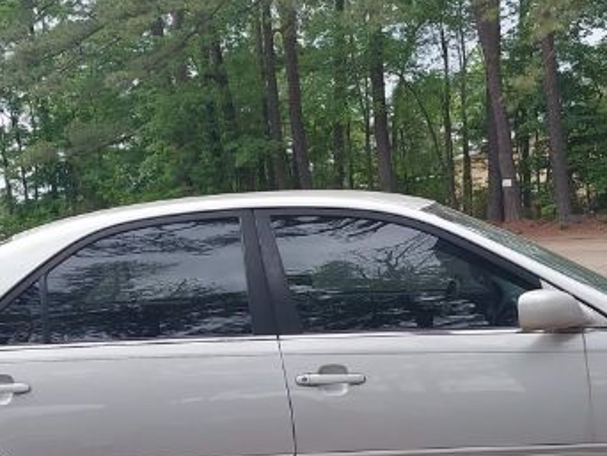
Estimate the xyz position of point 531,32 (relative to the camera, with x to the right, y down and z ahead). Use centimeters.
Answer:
(634, -538, 3292)

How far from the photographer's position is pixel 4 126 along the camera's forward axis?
2229 inches

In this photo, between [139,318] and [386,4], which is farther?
[386,4]

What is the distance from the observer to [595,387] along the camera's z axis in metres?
4.10

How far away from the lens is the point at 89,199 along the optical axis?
5284cm

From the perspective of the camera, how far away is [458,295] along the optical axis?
4.30m

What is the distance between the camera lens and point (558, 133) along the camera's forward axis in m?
37.3

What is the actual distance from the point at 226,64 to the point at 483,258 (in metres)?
40.0

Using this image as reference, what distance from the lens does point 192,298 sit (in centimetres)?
430

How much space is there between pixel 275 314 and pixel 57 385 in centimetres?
83

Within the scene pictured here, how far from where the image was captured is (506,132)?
3638 centimetres

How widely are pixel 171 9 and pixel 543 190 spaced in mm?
18717

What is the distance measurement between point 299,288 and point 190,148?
39828mm

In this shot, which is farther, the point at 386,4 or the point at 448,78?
the point at 448,78

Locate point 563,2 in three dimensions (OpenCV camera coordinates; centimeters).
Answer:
(661, -568, 3020)

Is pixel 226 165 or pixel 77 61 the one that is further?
pixel 226 165

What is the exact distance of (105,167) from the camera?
49.2 meters

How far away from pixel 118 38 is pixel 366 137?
1748cm

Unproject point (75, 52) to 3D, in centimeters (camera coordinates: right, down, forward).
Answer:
(-685, -523, 3539)

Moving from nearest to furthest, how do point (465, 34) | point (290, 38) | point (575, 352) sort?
point (575, 352) < point (290, 38) < point (465, 34)

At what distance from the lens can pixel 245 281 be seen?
4316 millimetres

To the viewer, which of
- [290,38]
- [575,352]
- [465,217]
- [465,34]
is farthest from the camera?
[465,34]

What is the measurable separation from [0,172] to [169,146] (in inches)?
611
